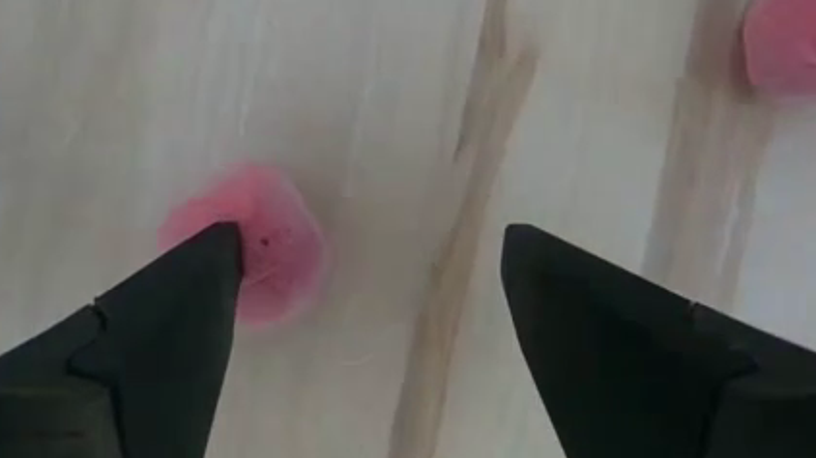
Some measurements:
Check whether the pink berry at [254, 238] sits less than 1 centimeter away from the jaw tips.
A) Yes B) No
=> B)
